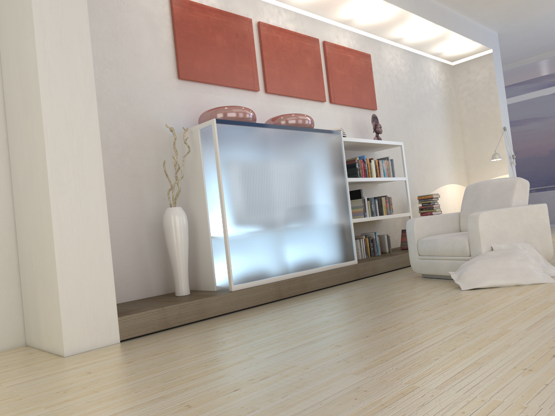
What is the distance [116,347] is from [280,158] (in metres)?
2.16

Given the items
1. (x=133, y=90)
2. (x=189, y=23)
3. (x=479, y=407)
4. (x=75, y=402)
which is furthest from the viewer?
(x=189, y=23)

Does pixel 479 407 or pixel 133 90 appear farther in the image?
pixel 133 90

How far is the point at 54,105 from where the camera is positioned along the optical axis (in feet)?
9.77

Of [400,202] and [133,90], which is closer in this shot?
[133,90]

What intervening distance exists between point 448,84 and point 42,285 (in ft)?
24.6

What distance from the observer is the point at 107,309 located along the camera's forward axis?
10.1ft

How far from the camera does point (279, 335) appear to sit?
9.25ft

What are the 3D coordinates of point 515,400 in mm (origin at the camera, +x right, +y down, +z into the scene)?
(754, 610, 1522)

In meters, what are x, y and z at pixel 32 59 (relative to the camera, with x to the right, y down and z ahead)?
(-1.53, -0.92, 3.00)

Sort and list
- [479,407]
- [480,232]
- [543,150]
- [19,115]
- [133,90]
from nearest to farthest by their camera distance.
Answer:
[479,407]
[19,115]
[480,232]
[133,90]
[543,150]

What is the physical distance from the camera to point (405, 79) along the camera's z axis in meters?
7.42

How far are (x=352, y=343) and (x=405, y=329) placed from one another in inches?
14.2

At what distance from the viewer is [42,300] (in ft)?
10.1

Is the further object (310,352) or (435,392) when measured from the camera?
(310,352)

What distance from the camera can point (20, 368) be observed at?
2702 millimetres

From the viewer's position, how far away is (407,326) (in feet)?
8.76

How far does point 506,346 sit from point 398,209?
16.0 feet

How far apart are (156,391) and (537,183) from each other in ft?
48.0

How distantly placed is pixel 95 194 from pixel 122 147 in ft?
3.39

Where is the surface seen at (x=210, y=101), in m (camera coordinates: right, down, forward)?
(-0.66, -1.05, 4.73)

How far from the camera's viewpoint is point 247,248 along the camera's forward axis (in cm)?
398

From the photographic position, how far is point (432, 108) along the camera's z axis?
795 cm
